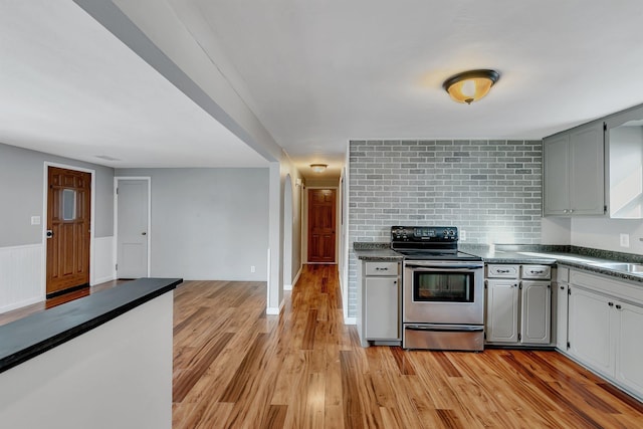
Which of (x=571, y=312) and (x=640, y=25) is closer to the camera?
(x=640, y=25)

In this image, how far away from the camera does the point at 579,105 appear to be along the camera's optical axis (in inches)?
102

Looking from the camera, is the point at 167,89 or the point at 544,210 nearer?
the point at 167,89

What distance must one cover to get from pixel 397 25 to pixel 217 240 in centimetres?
526

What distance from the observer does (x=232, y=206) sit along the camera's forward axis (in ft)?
19.7

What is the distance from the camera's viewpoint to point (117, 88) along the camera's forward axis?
7.42ft

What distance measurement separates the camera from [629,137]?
2.79 metres

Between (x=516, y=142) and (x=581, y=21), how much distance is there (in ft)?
8.03

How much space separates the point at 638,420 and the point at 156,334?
2910 mm

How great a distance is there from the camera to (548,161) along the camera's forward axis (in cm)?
356

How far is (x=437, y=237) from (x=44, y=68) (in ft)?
11.8

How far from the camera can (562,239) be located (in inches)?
143

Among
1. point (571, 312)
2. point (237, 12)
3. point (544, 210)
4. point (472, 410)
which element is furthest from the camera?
point (544, 210)

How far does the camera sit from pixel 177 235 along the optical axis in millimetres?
6047

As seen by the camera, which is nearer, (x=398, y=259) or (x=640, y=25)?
(x=640, y=25)

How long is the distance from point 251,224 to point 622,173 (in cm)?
508

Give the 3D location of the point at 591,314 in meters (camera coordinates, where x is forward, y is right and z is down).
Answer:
(2.62, 2.19, 0.81)

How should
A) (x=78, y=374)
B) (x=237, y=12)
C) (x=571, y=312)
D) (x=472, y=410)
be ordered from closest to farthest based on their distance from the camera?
(x=78, y=374), (x=237, y=12), (x=472, y=410), (x=571, y=312)

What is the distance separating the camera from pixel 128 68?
1958 millimetres

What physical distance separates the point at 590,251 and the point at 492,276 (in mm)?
1202

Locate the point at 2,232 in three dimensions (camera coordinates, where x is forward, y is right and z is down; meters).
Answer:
(4.11, -4.07, 0.23)

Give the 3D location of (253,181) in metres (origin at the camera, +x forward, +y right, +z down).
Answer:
(6.02, -1.27, -0.62)

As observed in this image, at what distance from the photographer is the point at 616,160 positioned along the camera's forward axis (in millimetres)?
2807
